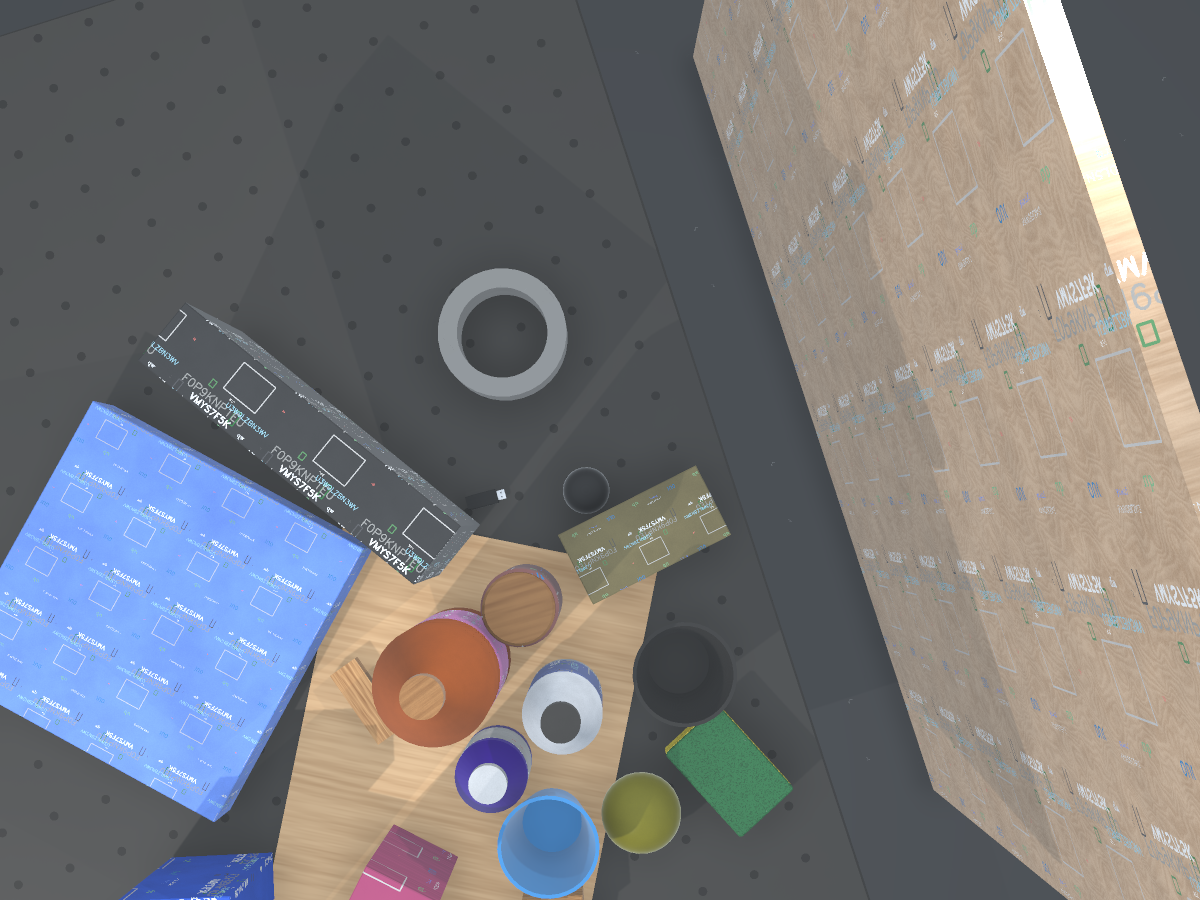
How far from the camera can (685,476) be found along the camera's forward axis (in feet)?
4.516

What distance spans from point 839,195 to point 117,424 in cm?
72.3

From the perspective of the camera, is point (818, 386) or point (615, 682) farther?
point (818, 386)

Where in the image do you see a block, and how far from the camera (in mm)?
(361,697), 1424 mm

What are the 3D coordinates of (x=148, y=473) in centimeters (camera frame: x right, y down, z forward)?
(-37.3, 1.9, 138.8)

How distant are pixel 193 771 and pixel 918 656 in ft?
3.288

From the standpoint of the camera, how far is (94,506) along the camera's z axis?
4.549ft

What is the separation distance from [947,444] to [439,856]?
58.0 centimetres

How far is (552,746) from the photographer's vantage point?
4.229ft

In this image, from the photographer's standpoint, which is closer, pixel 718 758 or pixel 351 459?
pixel 351 459

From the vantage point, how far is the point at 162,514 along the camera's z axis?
1.386 m

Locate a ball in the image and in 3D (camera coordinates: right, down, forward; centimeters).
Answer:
(586, 490), at (-1.1, 3.4, 141.0)

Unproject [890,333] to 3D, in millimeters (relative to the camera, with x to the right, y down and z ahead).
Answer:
(280, -112, 1620)

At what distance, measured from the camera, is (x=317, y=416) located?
4.094 ft

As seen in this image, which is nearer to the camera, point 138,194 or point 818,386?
point 138,194

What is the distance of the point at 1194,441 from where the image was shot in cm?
95.0

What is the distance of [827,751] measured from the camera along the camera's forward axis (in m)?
2.306

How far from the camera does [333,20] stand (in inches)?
57.72

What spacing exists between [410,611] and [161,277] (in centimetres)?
36.1
